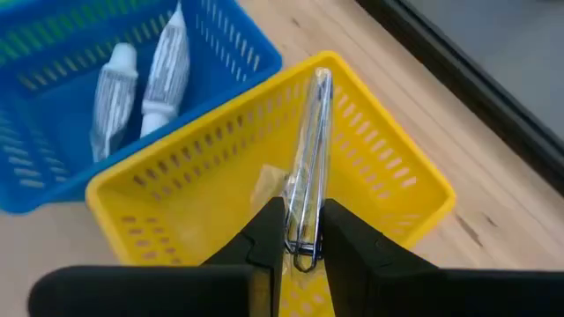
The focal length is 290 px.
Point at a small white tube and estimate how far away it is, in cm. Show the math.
Position in the image: (167, 84)
Edges: (151, 67), (187, 76)
Apparent span = √((187 − 151)² + (76 − 67)²) = 37 px
True span ≈ 2.4 cm
Depth = focal length × true span / apparent span = 290 × 2.4 / 37 = 18.8 cm
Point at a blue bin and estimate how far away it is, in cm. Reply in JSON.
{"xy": [62, 34], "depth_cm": 17.7}
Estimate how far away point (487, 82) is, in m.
0.228
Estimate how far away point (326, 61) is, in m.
0.170
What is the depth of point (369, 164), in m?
0.187
